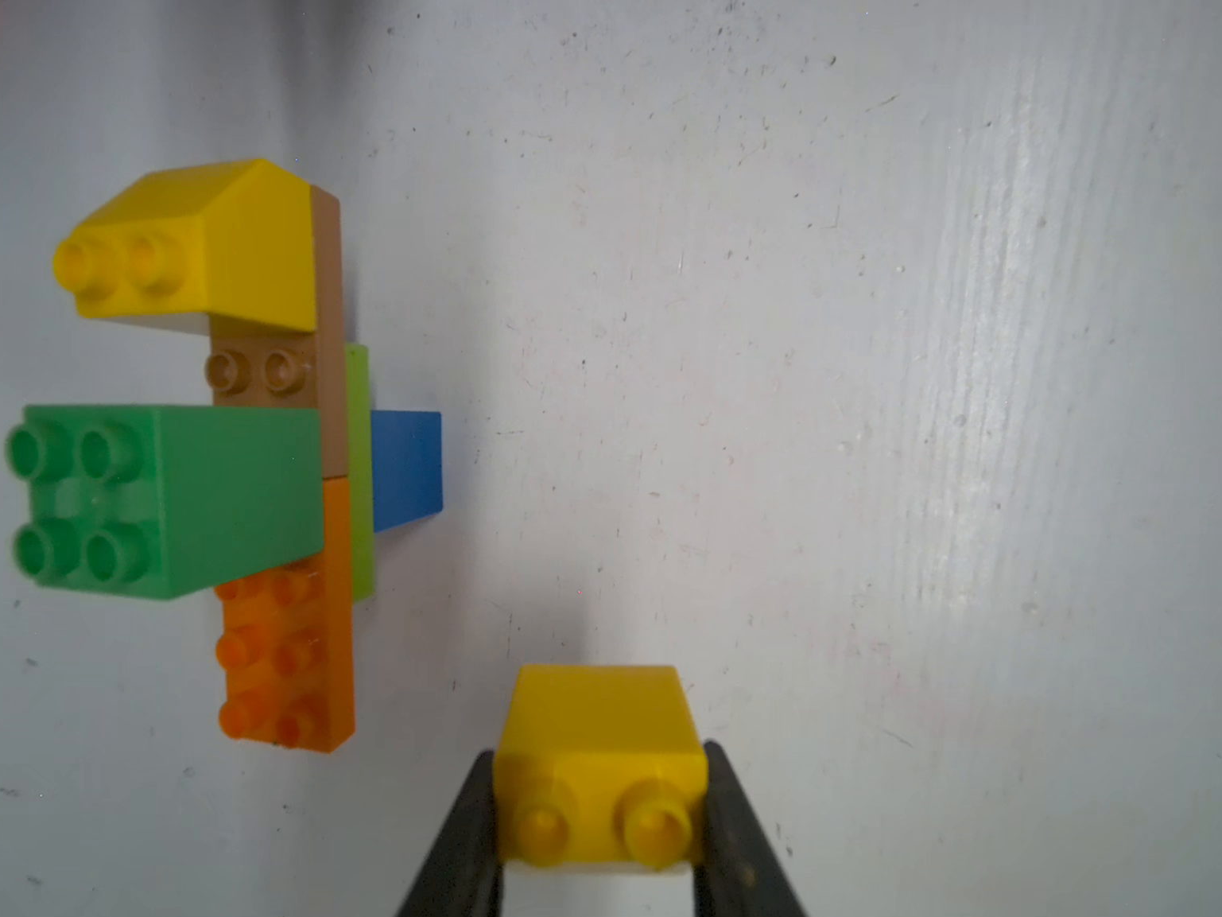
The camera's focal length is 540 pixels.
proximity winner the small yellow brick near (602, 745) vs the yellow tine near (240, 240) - the small yellow brick
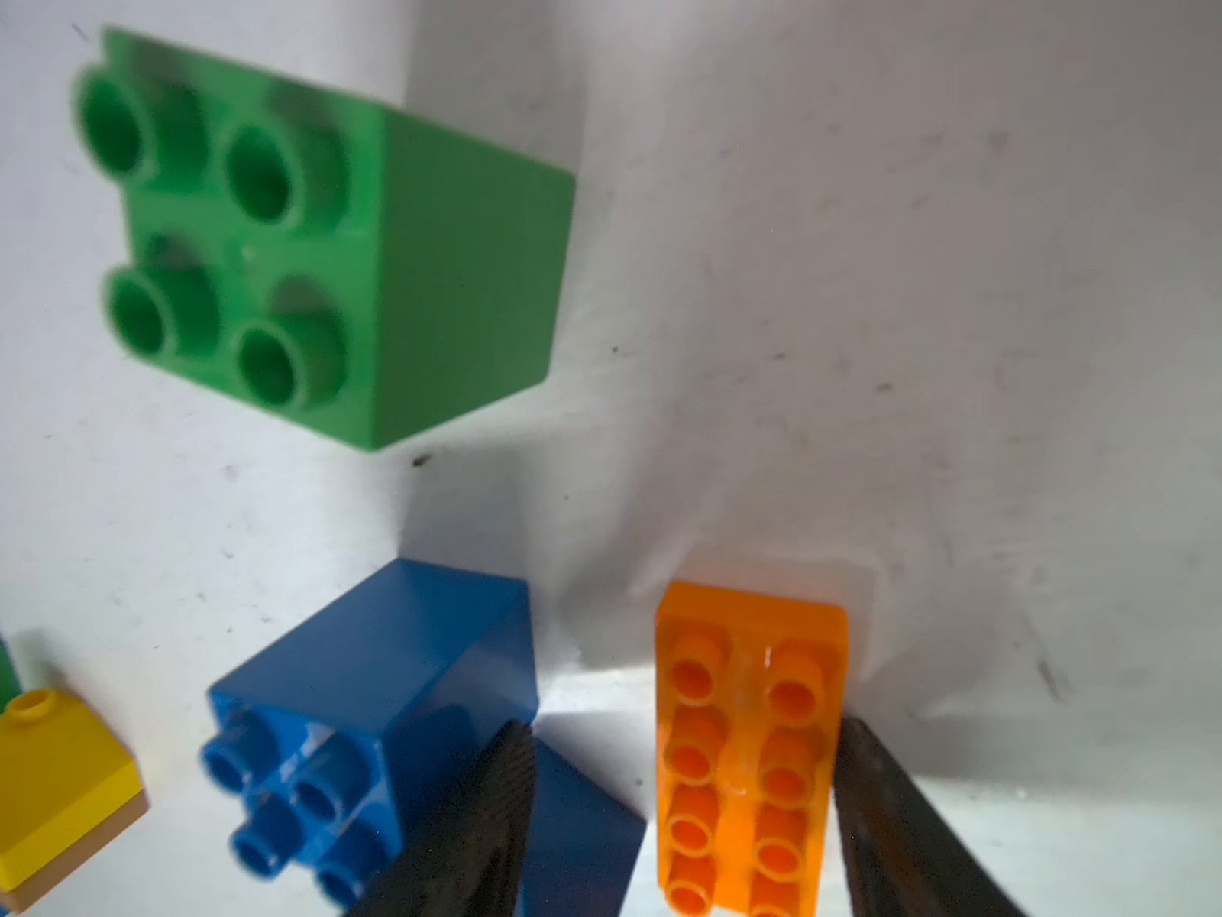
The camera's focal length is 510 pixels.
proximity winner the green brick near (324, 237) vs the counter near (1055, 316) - the green brick
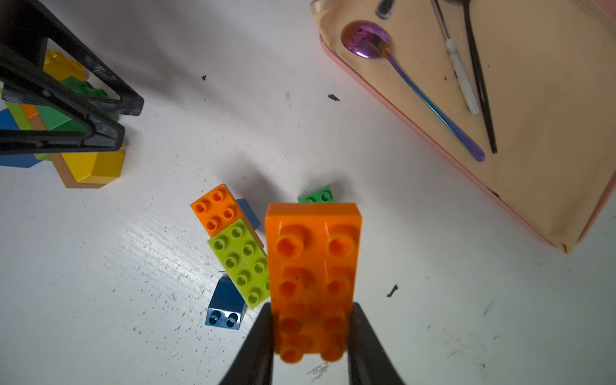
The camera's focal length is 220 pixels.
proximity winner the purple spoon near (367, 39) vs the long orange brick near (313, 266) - the long orange brick
